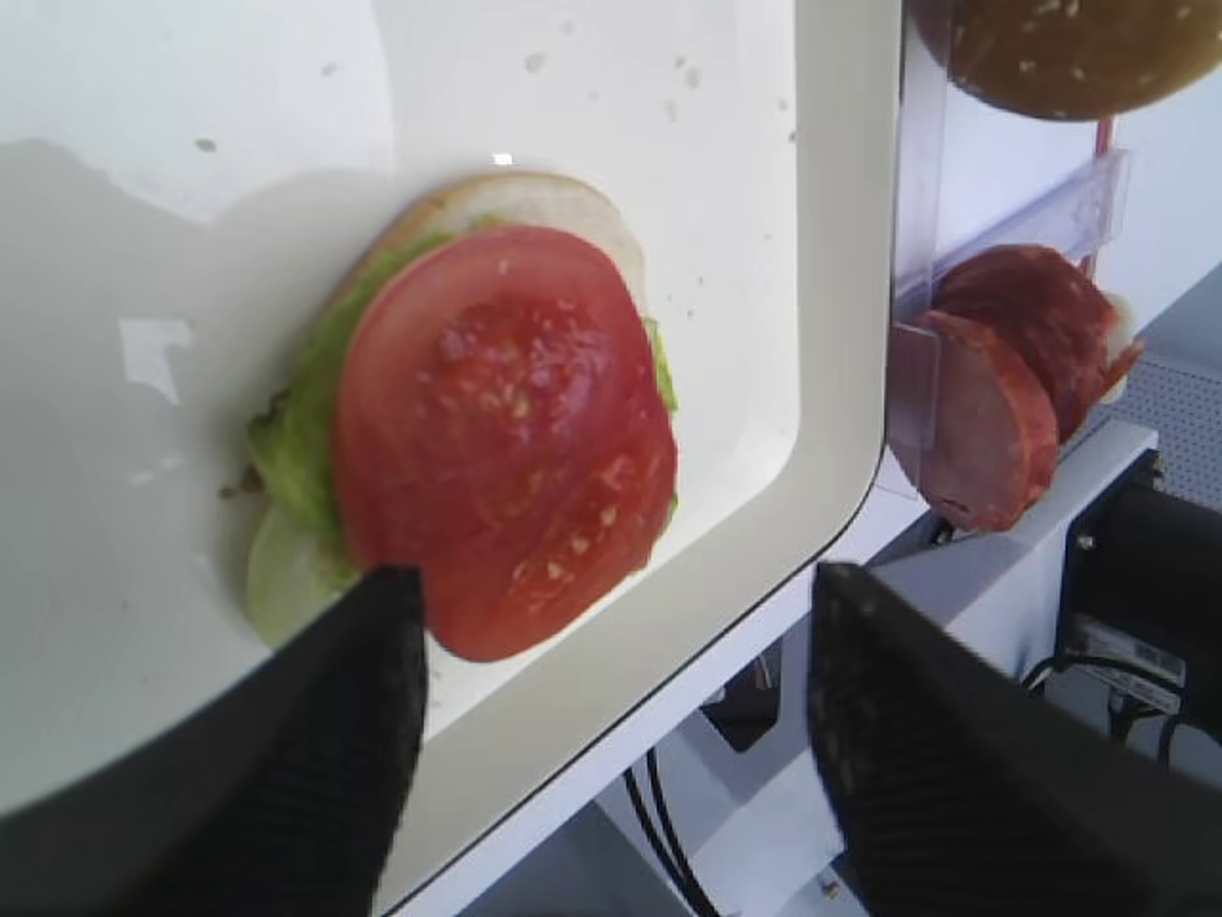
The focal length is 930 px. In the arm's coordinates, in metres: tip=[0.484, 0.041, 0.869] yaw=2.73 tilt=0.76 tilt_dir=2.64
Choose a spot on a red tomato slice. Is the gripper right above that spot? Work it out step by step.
Red tomato slice: pixel (506, 459)
Where the gripper would land: (438, 512)
Offset right in the picture: about 0.012 m
Offset up in the picture: about 0.007 m
Picture right, in the arm's axes = (cos(yaw), sin(yaw)) = (cos(2.73), sin(2.73)) = (-0.916, 0.400)
Picture up, in the arm's axes = (-sin(yaw), cos(yaw)) = (-0.400, -0.916)
Move = offset right * picture right + offset up * picture up = 0.012 * (-0.916, 0.400) + 0.007 * (-0.400, -0.916) = (-0.014, -0.002) m
Goal = tip + move = (0.484, 0.041) + (-0.014, -0.002) = (0.470, 0.039) m
Distance to move = sqrt((-0.014)^2 + (-0.002)^2) = 0.014 m
Lined up (within 0.02 m)? 0.014 < 0.02, so yes
